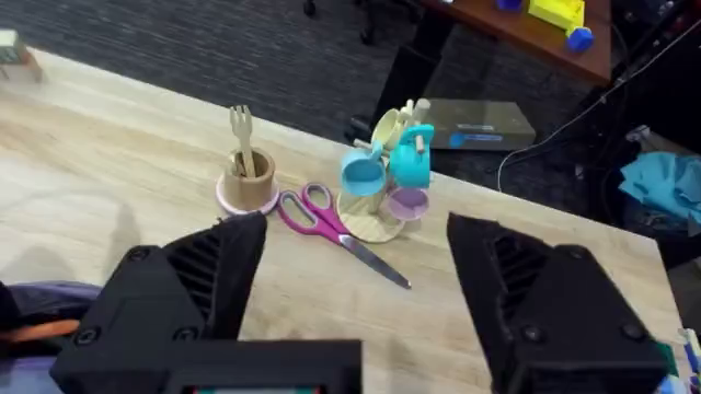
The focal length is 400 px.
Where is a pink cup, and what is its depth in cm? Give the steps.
Location: (408, 200)
Edge pixels: (387, 204), (427, 204)
Apparent size = 427 - 387 = 40 px
Real size: about 5.2 cm
Distance from the camera = focal length * real size / apparent size = 400 * 5.2 / 40 = 52.0 cm
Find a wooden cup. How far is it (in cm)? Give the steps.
Location: (246, 190)
Edge pixels: (225, 177), (272, 181)
Apparent size = sqrt((272 - 225)^2 + (181 - 177)^2) = 47 px
Real size: about 5.4 cm
Distance from the camera = focal length * real size / apparent size = 400 * 5.4 / 47 = 46.0 cm
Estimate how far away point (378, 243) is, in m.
0.533
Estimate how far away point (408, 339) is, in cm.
47.2
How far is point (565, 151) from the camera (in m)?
1.967
